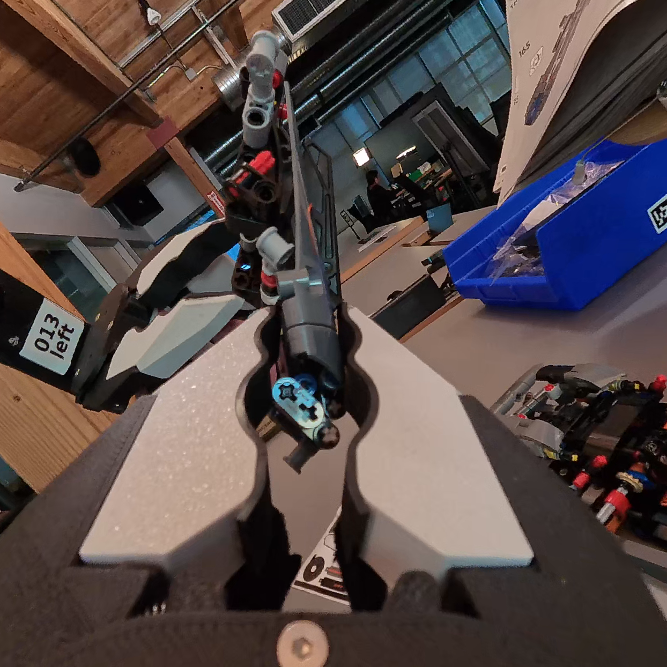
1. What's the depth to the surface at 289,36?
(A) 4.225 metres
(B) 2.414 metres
(A) 4.225 metres
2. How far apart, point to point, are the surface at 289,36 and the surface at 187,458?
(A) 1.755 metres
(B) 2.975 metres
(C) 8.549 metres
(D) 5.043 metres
(D) 5.043 metres
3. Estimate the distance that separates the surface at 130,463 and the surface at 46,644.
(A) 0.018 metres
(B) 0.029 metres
(B) 0.029 metres
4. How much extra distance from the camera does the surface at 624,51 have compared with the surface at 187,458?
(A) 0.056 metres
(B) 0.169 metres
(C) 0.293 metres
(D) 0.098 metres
(B) 0.169 metres
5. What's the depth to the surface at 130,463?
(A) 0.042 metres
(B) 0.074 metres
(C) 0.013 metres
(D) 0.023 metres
(B) 0.074 metres
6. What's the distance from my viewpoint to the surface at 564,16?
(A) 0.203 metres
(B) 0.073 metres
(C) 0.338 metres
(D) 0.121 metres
(C) 0.338 metres
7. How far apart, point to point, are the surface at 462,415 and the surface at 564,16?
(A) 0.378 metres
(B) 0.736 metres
(A) 0.378 metres
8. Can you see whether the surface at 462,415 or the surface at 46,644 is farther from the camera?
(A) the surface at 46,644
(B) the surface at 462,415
(B) the surface at 462,415
